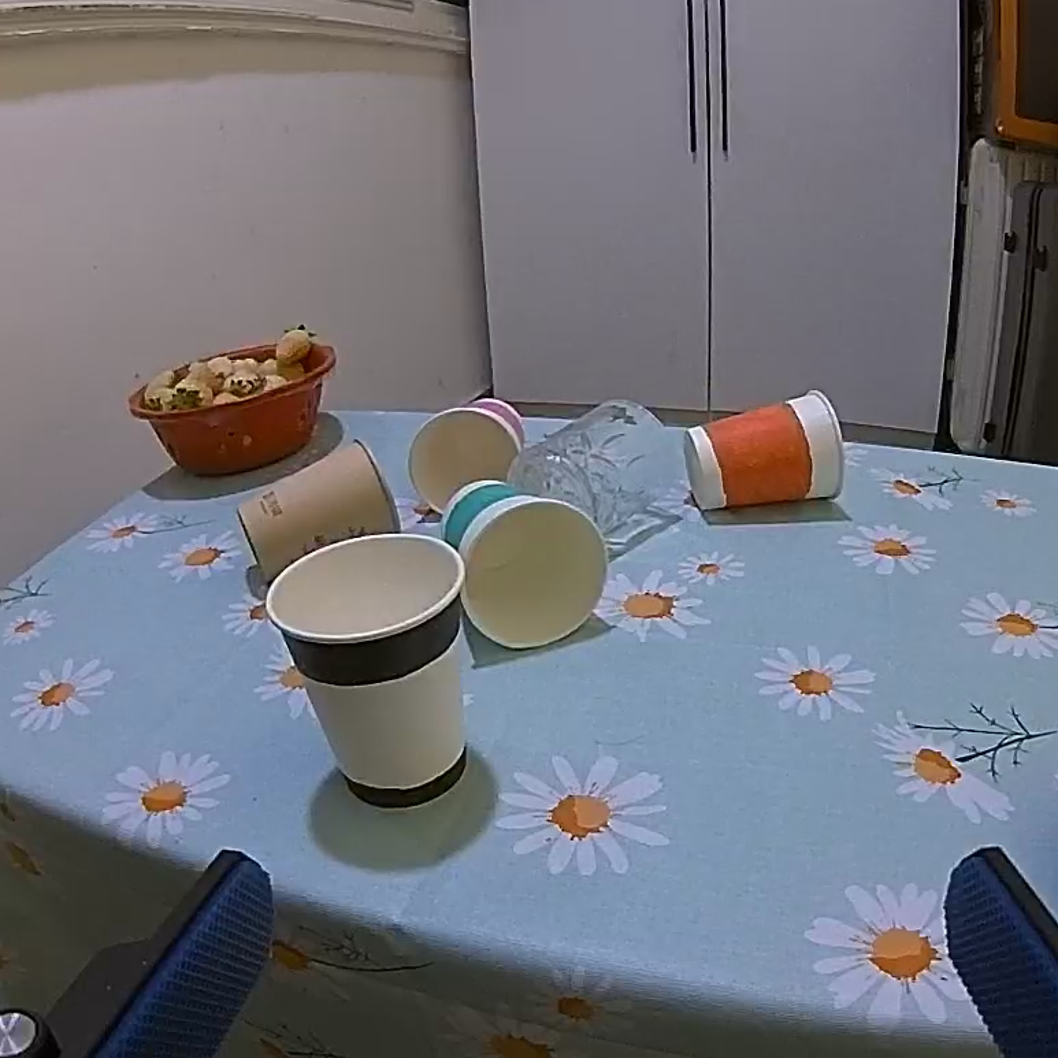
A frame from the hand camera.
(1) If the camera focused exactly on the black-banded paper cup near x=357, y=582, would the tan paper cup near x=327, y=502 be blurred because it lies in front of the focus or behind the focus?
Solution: behind the focus
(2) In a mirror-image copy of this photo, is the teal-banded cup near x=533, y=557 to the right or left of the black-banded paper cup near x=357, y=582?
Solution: left
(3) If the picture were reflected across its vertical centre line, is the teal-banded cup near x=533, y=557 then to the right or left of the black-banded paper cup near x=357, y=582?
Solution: left
